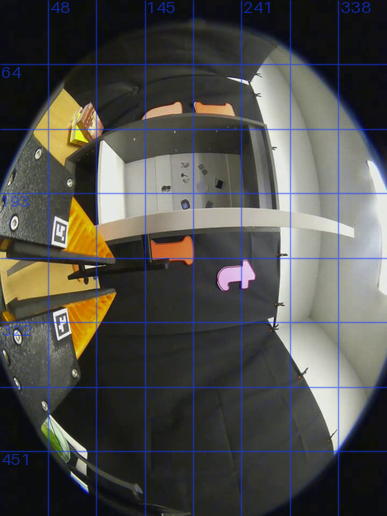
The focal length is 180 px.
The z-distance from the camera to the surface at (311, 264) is 1326 mm.
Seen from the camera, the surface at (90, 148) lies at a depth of 427 mm.
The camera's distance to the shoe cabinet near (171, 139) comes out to 538 mm.
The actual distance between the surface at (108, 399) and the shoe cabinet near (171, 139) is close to 1226 mm.
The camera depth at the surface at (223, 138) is 546 mm.
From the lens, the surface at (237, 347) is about 970 mm away.
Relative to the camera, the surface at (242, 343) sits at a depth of 998 mm.
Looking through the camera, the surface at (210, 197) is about 744 mm away.
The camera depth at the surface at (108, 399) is 578 mm.
